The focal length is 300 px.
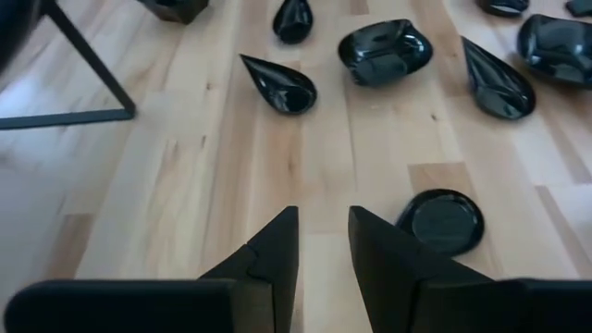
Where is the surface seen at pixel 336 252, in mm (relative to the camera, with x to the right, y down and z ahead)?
(27, 59, 215)

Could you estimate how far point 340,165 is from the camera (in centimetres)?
25.5

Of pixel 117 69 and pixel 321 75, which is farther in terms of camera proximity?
pixel 117 69

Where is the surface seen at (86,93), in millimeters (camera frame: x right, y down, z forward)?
(-246, -88, 344)

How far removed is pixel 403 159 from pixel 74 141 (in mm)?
323

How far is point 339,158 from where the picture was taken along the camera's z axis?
0.848 ft

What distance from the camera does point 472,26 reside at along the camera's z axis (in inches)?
13.23

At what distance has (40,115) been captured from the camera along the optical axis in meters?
0.33

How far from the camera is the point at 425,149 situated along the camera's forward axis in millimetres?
254

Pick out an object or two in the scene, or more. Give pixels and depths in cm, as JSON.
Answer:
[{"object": "small round flat black dish", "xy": [440, 222], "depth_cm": 20.8}]

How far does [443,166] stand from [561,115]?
12.0cm

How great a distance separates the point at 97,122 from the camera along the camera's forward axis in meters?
0.32

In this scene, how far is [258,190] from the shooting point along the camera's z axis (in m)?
0.25

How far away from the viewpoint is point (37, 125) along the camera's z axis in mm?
321

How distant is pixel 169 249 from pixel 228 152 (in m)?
0.10

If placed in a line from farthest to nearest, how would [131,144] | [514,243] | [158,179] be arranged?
[131,144], [158,179], [514,243]

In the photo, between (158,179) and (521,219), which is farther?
(158,179)

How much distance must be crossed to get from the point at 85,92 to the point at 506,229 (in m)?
0.44
